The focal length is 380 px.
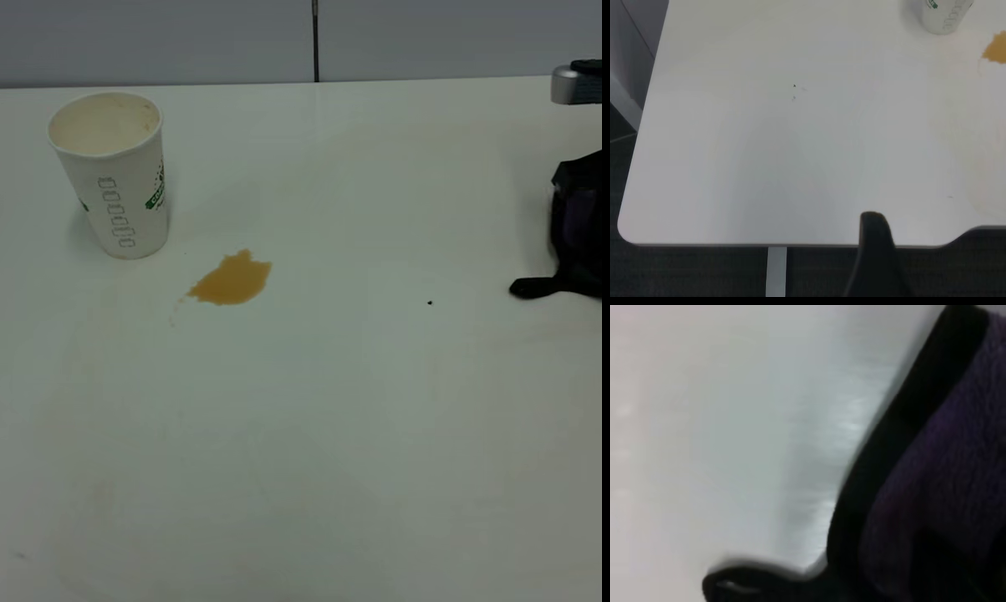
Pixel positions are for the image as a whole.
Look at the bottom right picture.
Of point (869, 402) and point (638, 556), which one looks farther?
point (638, 556)

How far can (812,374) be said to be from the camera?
11.8cm

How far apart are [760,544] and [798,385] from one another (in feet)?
0.19

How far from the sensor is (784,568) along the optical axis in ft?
0.46

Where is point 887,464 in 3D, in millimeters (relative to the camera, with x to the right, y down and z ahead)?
(27, 3, 125)

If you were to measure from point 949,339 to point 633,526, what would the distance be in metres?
0.13

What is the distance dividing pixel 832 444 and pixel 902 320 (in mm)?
43

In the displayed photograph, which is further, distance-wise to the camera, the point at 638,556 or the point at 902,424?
the point at 638,556

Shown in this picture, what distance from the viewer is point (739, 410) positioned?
4.90 inches

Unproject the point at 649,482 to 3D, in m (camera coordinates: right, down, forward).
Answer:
(-0.056, 0.009, 0.137)

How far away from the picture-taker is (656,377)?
12.5 centimetres

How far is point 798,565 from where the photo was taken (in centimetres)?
13.8

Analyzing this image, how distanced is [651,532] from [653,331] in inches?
2.85

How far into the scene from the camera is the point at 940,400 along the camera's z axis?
0.12 meters

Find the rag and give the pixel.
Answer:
(944, 466)

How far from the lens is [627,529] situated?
14.4 centimetres

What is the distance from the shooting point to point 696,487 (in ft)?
0.44
